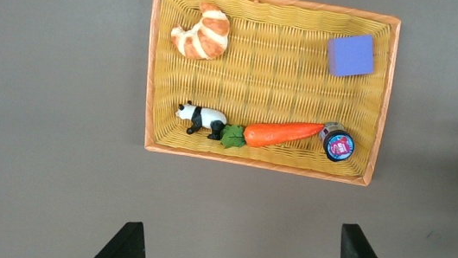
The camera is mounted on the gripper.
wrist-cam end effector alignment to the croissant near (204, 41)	3 inches to the left / 6 inches up
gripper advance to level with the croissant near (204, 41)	16 inches
